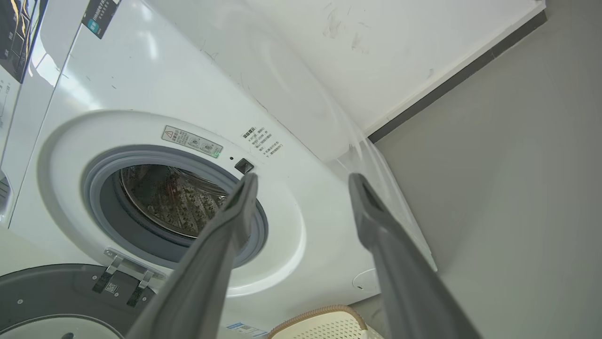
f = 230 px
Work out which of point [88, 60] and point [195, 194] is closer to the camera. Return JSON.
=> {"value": "point [88, 60]"}
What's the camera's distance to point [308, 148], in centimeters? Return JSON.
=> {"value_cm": 32.4}
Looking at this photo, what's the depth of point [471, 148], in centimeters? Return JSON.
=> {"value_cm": 65.7}
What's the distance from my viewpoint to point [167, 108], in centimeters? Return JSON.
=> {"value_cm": 28.7}
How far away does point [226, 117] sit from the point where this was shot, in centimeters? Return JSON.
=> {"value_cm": 29.3}
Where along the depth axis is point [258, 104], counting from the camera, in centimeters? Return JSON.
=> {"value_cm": 28.4}
